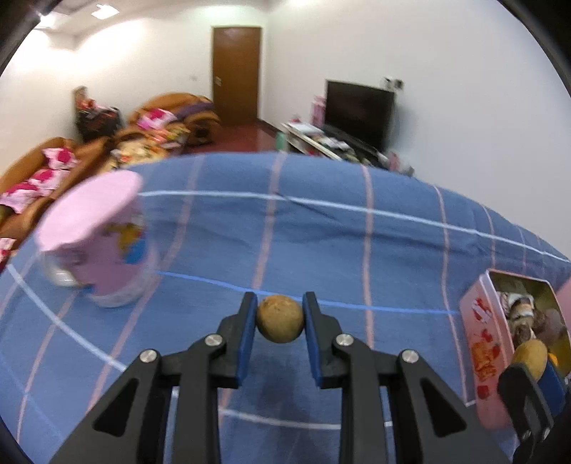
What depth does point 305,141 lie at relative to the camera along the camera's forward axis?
5.607ft

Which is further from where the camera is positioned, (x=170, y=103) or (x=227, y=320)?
(x=170, y=103)

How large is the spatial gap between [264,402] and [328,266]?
0.392ft

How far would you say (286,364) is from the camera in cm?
12.5

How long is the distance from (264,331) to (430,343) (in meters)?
0.139

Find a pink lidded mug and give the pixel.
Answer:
[96, 243]

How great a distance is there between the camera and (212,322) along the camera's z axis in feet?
0.472

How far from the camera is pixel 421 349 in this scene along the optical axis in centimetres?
13.0

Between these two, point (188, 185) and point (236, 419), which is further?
point (188, 185)

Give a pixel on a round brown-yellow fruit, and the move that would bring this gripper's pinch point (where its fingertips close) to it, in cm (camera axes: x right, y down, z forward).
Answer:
(280, 323), offset (0.1, 0.3, -3.1)

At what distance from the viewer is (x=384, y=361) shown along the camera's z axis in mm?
67

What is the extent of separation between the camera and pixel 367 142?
4.441 ft

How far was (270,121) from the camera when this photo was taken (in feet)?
11.171

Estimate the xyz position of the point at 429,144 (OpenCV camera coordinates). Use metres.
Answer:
(0.921, -0.612, 0.999)

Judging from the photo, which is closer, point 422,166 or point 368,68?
point 422,166

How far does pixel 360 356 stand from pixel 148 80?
14.229 feet

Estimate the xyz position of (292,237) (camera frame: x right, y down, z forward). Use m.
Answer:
(0.012, -0.006, 0.196)

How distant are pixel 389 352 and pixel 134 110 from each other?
14.315 ft

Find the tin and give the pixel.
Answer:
(482, 343)

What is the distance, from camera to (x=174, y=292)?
0.528 ft
